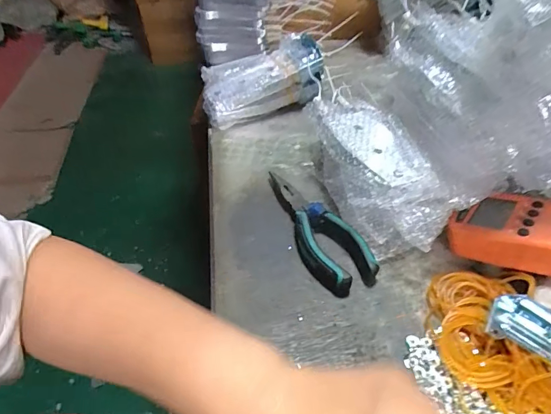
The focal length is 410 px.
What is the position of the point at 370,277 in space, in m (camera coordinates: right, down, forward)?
(0.082, 0.061, 0.353)

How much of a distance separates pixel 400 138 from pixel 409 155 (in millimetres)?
26

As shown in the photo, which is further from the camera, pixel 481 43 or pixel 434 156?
pixel 434 156

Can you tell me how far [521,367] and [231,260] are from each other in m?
0.235

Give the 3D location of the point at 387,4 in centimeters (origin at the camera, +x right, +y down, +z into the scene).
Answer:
(17.2, -31.1, 62.8)

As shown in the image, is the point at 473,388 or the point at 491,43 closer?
the point at 473,388

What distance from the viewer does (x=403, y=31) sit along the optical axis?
16.22 inches

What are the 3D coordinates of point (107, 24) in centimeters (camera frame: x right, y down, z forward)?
(-84.3, -91.8, 206.0)

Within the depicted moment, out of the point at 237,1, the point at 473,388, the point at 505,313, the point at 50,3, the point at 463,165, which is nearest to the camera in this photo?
the point at 473,388

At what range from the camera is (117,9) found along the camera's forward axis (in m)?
2.178

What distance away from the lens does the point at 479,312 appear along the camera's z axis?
32.0cm

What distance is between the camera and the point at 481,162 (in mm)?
342

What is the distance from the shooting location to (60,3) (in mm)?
2136

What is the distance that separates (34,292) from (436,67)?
358 mm

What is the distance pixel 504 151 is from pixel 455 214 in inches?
2.63

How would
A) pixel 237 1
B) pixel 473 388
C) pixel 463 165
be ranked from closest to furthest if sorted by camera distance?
pixel 473 388, pixel 463 165, pixel 237 1

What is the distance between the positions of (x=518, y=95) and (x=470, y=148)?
54 millimetres

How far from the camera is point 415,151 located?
38.4cm

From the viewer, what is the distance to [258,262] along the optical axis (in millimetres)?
363

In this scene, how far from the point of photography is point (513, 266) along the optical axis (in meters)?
0.336

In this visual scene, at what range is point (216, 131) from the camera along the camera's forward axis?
50.5cm

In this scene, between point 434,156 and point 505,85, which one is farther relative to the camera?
point 434,156

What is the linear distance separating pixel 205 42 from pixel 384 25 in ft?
0.964
